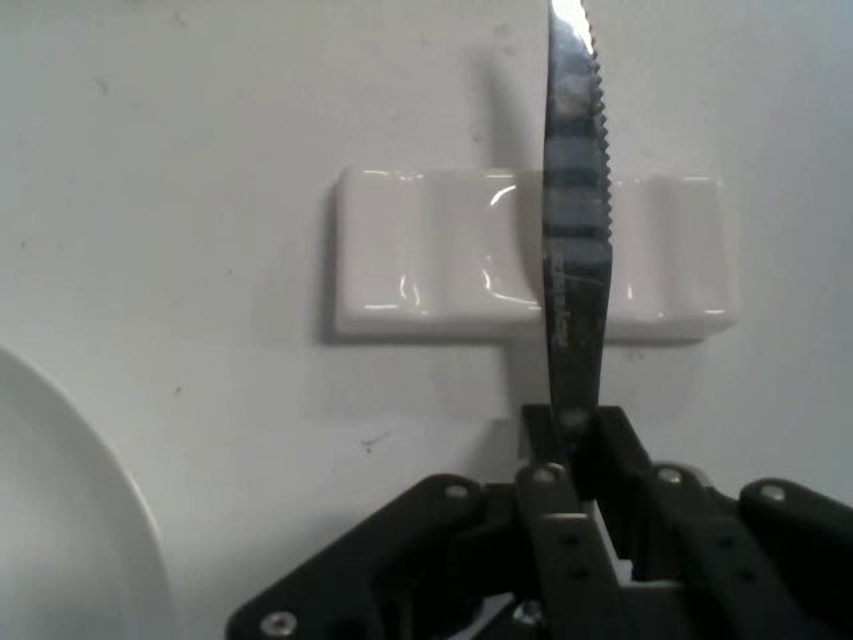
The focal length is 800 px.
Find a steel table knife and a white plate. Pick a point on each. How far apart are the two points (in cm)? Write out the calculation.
Steel table knife: pixel (573, 227), depth ≈ 18.8 cm
White plate: pixel (67, 507), depth ≈ 18.8 cm
Difference across the image ≈ 13.4 cm
Depth difference = 18.8 - 18.8 = 0.0 cm
Distance = √(difference across the image² + depth difference²) = √(13.4² + 0.0²) = 13.4 cm
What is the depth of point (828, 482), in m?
0.221
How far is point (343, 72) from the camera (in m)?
0.221
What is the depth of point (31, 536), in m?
0.190
